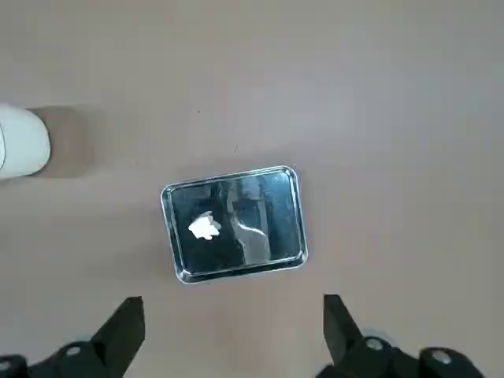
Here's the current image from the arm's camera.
the tray at (235, 223) distance from fingertips: 44.8 centimetres
